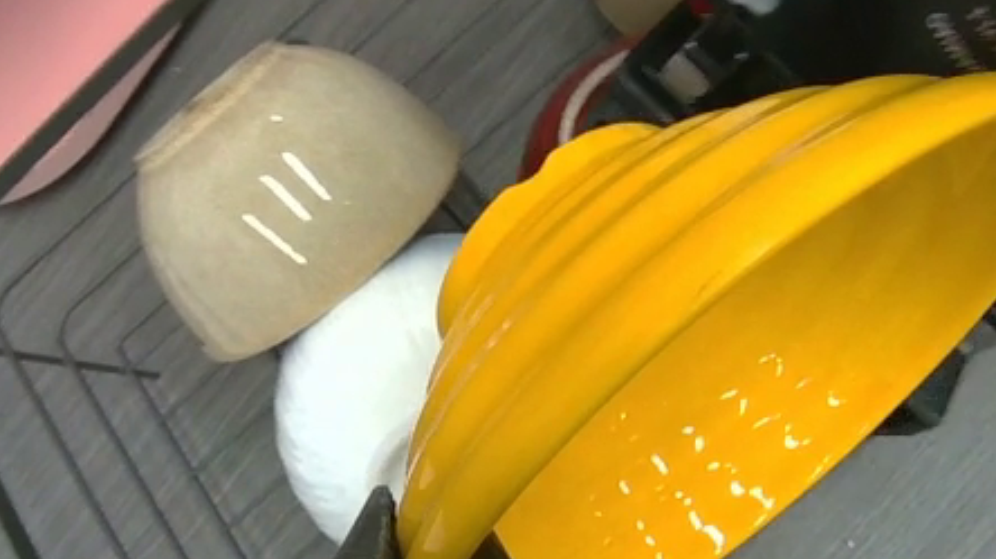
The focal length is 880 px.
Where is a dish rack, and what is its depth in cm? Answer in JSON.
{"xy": [178, 539], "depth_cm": 39.6}
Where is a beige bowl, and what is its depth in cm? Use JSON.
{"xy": [301, 169], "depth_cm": 25.3}
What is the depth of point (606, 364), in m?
0.093
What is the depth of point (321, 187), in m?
0.252
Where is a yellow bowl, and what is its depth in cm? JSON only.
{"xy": [685, 315], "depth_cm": 9.2}
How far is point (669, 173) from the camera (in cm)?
10.3
